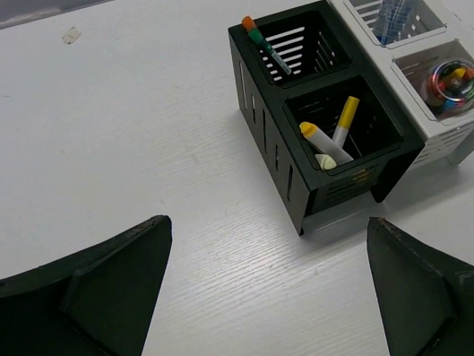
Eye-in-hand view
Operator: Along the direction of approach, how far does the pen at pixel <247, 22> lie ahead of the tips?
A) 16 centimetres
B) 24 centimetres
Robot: B
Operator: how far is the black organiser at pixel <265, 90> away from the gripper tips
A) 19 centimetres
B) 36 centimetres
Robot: A
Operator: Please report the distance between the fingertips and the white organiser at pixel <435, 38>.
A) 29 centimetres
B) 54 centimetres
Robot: A
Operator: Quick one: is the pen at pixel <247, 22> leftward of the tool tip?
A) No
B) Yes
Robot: B
